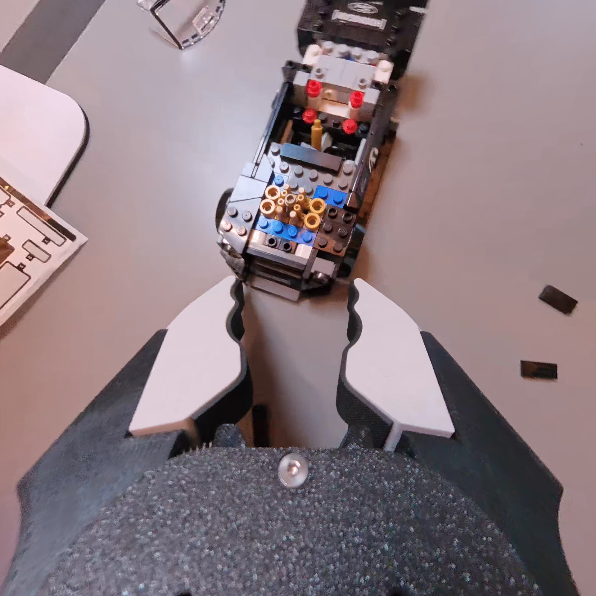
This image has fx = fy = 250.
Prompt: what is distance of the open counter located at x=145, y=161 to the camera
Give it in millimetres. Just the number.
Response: 165

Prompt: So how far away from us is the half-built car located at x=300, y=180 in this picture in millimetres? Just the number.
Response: 131

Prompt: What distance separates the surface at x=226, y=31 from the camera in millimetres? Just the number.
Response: 171

